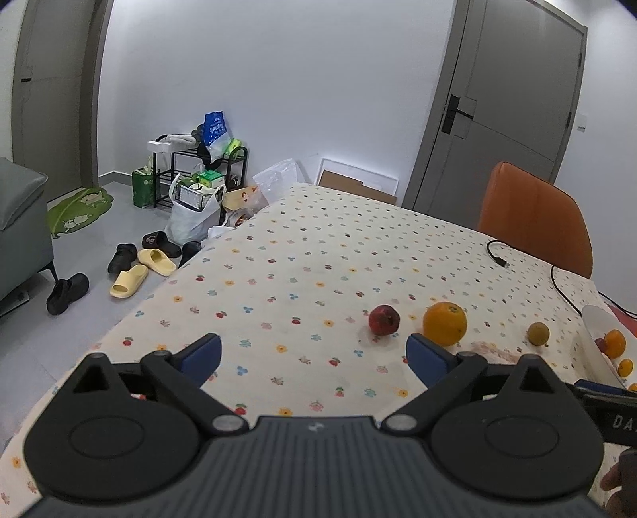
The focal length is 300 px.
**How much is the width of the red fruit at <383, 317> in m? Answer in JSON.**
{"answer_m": 0.025}

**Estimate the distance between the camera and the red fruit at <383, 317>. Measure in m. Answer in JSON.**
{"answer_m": 0.220}

